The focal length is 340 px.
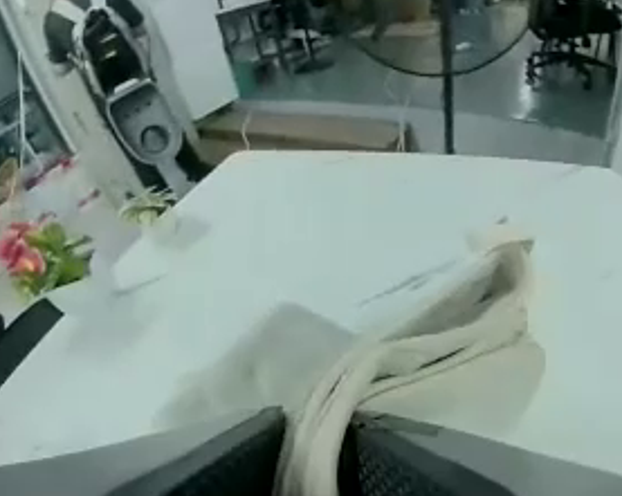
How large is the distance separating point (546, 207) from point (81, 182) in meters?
2.691

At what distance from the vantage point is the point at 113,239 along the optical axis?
2022 millimetres

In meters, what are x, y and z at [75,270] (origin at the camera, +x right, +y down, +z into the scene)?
(-0.272, 0.026, 0.347)

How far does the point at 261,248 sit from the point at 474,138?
169.1 cm

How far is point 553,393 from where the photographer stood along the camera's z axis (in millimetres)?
221

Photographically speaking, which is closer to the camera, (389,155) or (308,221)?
(308,221)

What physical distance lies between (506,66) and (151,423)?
9.672ft

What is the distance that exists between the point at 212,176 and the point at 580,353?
0.619m

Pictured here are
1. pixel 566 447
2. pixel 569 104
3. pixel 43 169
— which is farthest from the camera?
pixel 43 169

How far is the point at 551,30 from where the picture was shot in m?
1.699

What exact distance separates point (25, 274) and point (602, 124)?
2.158 m

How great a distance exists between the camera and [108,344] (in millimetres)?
358

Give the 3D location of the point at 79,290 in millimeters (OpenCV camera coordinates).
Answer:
(-279, 51, 362)

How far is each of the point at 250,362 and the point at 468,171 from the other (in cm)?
39.6

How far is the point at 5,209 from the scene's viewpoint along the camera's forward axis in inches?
78.79

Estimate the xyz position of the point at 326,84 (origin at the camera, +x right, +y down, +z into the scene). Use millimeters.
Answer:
(129, -1364, 2653)

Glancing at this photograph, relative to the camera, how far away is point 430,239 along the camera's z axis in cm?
38.0

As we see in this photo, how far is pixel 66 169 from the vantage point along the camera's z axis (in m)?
2.099

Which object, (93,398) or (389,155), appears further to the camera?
(389,155)

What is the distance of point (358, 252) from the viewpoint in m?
0.391

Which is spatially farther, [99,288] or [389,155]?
[389,155]

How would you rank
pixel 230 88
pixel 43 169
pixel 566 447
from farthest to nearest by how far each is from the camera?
pixel 230 88 > pixel 43 169 > pixel 566 447

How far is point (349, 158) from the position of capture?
570 millimetres
